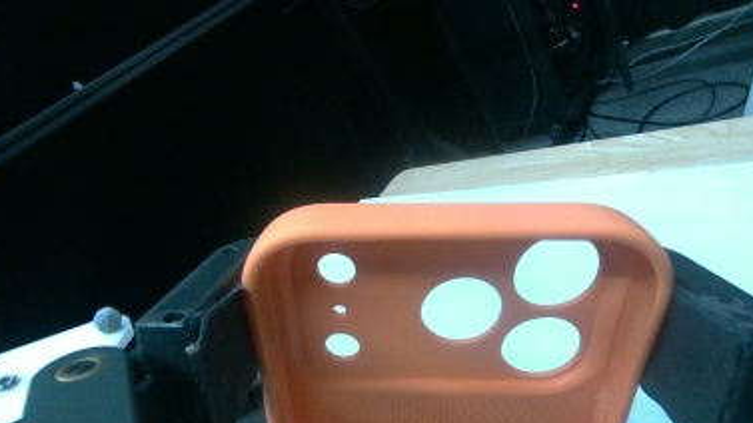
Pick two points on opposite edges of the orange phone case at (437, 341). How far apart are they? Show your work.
Real size: about 7.4 cm
Edge pixels: (254, 341), (652, 341)
Size in pixels = 652 - 254 = 398 px
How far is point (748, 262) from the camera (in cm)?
27.4
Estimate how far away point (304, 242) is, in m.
0.075
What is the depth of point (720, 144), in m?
0.392
